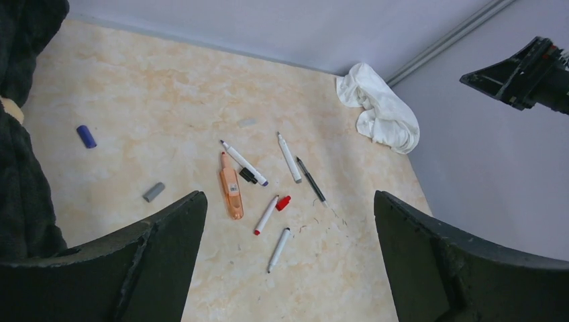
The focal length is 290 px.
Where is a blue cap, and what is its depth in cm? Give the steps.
Location: (86, 137)
Edges: (79, 125), (92, 147)
Size in the image = sqrt((92 - 79)^2 + (147 - 125)^2) = 26 px
True size: about 3.4 cm
Distance from the camera = focal length * true size / size in the image = 290 * 3.4 / 26 = 37.9 cm
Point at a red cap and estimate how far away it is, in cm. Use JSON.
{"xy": [283, 202], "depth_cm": 51.9}
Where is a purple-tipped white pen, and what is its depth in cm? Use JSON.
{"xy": [243, 163], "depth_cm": 50.7}
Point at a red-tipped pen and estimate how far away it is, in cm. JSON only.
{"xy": [266, 215], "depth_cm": 49.5}
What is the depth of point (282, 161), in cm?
57.0
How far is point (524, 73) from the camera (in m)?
0.45
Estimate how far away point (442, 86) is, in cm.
85.6
